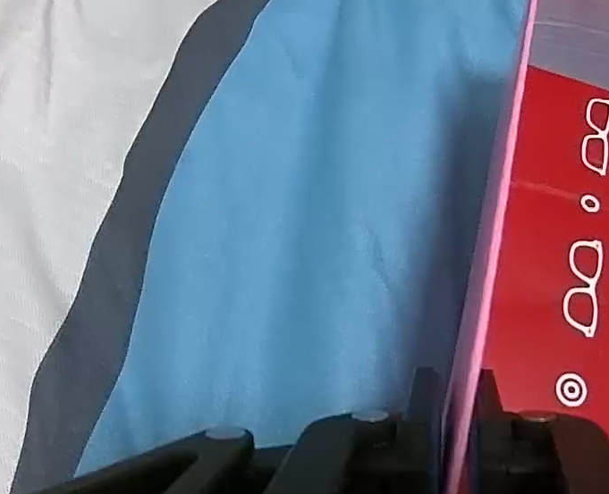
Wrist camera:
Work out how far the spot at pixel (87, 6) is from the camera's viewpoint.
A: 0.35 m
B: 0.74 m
A: 0.35 m

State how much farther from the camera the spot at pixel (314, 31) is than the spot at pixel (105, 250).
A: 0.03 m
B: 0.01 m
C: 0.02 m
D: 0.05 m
D: 0.05 m

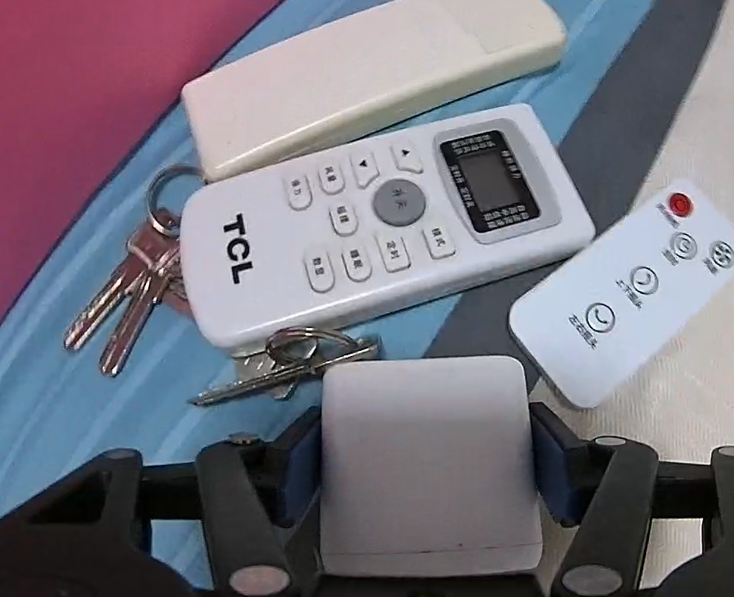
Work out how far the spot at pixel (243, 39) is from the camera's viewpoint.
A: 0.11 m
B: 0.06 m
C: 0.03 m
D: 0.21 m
D: 0.21 m

